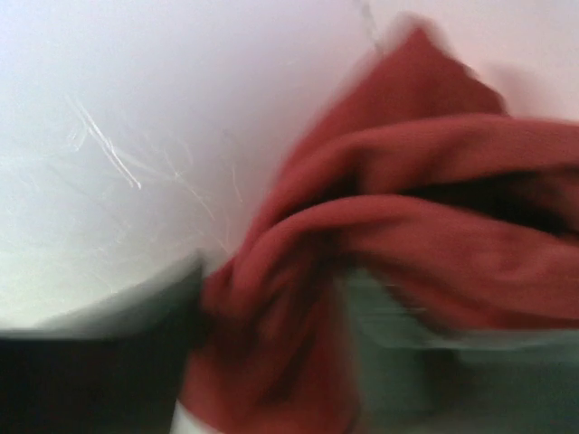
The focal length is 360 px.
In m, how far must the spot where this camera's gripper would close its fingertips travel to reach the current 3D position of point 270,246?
0.046

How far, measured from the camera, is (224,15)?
0.171 meters

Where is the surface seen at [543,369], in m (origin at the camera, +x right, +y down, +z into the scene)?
(0.023, 0.013, 0.031)

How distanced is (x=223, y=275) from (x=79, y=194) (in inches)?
3.80

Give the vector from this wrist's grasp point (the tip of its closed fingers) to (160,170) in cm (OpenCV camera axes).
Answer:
(-6.2, -4.4, 3.9)

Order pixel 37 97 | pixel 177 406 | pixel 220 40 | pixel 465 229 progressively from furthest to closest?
pixel 220 40 → pixel 37 97 → pixel 465 229 → pixel 177 406

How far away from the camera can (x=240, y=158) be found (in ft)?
0.709

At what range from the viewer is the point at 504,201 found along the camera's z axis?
0.126 meters

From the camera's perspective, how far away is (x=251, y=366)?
0.115 metres

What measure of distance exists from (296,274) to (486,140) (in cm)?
7.1

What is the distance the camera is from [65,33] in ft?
0.452

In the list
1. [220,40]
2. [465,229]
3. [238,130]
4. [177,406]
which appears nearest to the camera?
[177,406]

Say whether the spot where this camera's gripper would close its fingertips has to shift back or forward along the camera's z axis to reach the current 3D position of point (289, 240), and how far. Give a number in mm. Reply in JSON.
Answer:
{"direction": "back", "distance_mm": 44}

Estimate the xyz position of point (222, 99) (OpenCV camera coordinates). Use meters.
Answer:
(-0.036, -0.064, 0.190)

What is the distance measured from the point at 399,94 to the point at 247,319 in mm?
99

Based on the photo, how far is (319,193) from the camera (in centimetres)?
11.4

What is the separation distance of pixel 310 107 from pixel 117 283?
0.161m

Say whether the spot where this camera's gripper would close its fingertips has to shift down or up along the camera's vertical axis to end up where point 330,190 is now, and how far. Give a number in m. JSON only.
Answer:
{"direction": "up", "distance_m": 0.027}

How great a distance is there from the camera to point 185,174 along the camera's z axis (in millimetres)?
198

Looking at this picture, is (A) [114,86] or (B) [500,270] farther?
(A) [114,86]

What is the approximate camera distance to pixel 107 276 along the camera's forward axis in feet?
0.651

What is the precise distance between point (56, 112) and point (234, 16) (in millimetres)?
94

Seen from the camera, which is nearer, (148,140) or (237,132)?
(148,140)

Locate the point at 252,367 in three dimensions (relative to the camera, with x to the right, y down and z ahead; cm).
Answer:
(-1.1, 4.8, 11.5)

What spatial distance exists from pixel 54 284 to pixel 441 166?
191mm

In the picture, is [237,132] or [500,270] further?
[237,132]

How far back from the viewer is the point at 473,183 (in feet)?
0.401
